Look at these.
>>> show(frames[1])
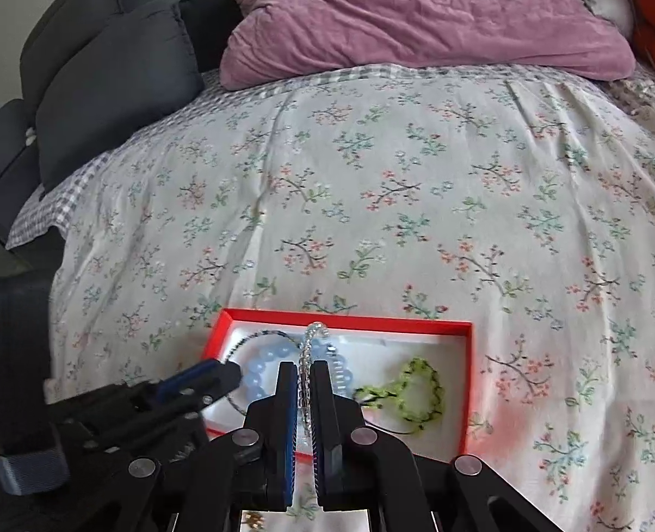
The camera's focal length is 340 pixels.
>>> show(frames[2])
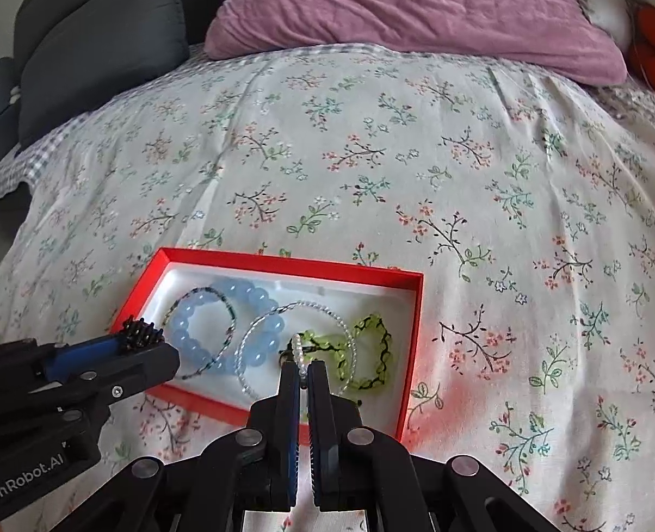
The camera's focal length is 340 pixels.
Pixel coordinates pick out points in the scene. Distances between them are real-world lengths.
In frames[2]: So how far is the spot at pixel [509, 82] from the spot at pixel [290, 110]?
11.1 in.

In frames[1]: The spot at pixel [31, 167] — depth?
33.9 in.

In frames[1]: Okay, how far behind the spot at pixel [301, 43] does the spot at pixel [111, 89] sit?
4.9 in.

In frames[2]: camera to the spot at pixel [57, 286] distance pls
11.2 in.

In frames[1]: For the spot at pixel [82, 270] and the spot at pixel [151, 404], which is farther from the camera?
The spot at pixel [82, 270].

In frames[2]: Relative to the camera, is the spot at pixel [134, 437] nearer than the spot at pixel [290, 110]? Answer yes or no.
Yes.

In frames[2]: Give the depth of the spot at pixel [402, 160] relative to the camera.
12.0 in.

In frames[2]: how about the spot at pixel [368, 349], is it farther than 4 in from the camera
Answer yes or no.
Yes.

